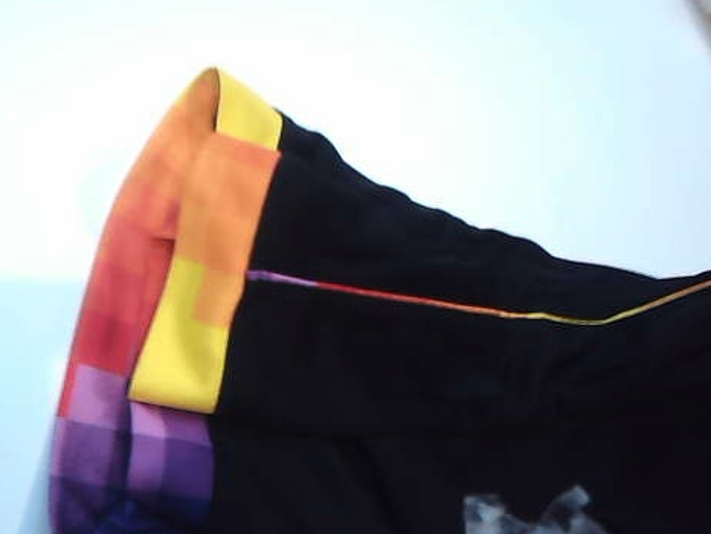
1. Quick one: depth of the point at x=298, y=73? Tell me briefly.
Looks like 35.4 cm.
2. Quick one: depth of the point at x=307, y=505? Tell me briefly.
Looks like 25.7 cm.
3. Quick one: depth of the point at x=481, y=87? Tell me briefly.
Looks like 45.2 cm.
